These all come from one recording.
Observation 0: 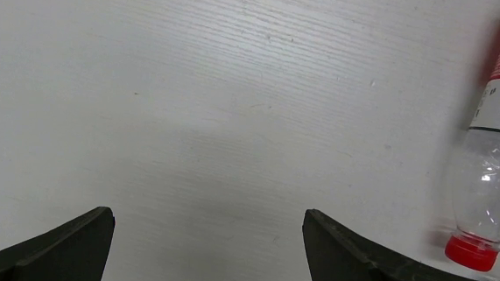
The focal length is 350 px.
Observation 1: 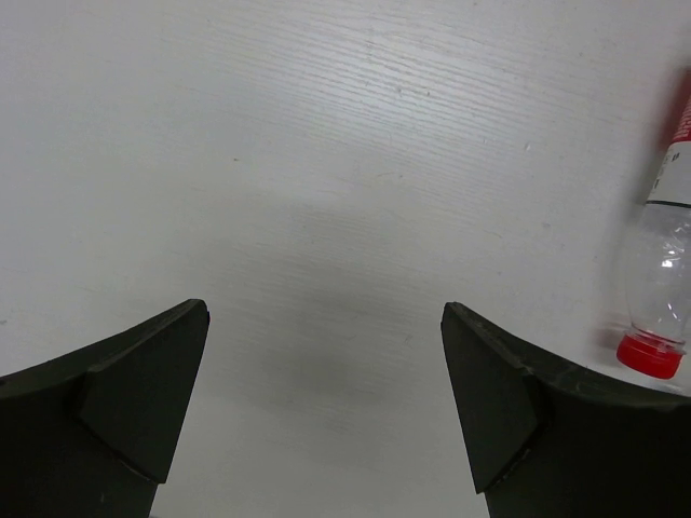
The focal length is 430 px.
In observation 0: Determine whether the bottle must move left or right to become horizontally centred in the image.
Left
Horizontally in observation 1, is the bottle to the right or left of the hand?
Right
